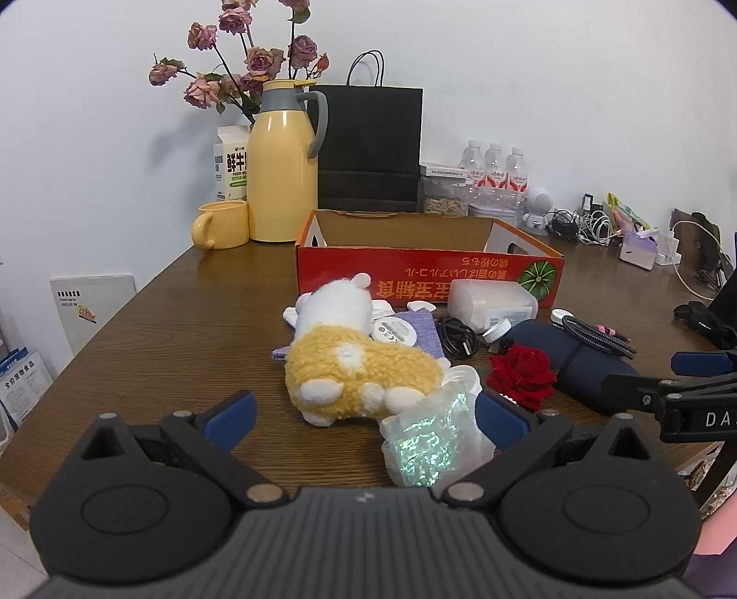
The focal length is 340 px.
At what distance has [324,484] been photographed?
0.182m

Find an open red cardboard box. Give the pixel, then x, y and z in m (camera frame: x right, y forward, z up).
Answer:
[429,279], at (0.069, 0.375, 0.032)

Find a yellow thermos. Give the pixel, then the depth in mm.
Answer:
[281, 171], 562 mm

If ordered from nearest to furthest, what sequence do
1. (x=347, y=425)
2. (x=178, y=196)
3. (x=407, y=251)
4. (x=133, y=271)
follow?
(x=347, y=425), (x=407, y=251), (x=178, y=196), (x=133, y=271)

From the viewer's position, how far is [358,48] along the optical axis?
669 millimetres

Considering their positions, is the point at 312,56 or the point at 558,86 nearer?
the point at 312,56

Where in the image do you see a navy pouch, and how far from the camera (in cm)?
(571,360), 25.6 cm

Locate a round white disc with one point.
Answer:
(394, 332)

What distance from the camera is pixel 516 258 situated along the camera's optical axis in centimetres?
37.0

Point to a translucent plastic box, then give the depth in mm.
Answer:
(493, 302), 328 mm

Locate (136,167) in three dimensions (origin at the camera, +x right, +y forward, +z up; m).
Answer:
(-0.642, 0.743, 0.391)

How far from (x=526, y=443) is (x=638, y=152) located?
125.5 centimetres

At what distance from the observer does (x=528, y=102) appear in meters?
0.739

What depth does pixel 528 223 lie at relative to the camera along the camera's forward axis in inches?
33.54

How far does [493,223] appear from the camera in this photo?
577mm

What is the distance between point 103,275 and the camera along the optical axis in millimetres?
861

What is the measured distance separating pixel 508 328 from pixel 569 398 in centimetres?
9.1

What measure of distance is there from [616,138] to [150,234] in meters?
1.445

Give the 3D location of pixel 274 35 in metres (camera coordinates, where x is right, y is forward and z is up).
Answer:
(-0.228, 0.635, 0.679)

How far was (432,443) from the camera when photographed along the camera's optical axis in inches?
6.47

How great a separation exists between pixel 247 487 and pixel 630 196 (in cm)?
127.9

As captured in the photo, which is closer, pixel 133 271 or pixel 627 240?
pixel 627 240

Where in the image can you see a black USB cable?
(456, 337)
